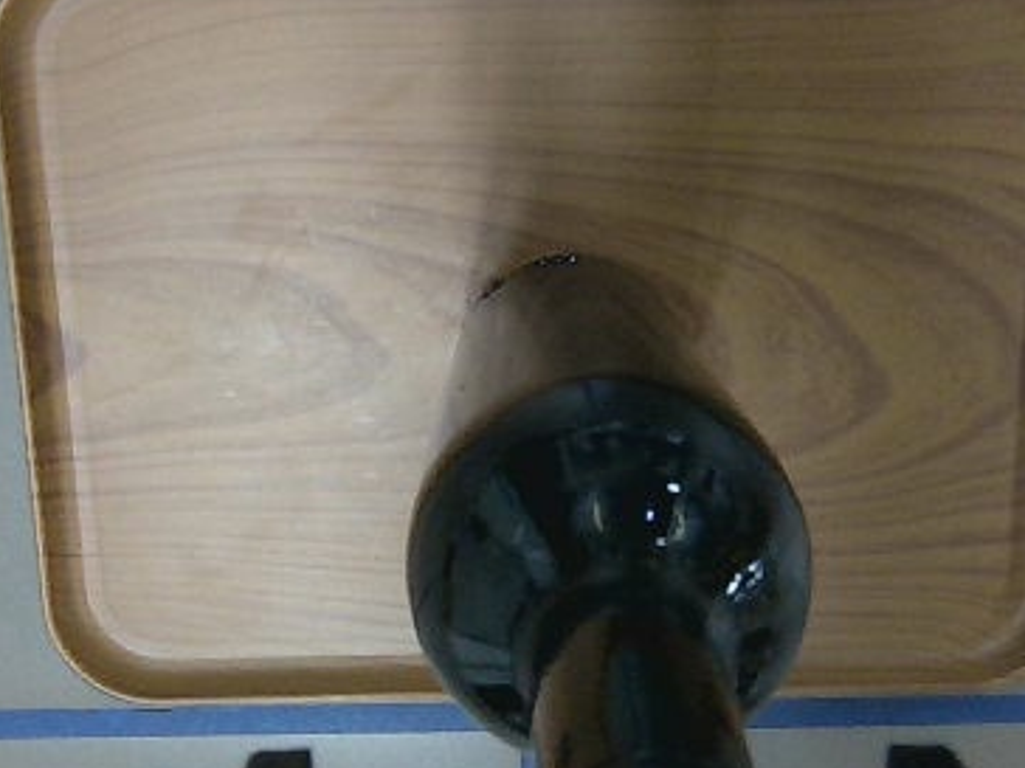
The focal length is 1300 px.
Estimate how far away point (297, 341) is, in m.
0.38
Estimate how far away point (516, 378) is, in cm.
24.4
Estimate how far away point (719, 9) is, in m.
0.36
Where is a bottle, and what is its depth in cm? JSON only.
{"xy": [609, 575], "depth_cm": 19.9}
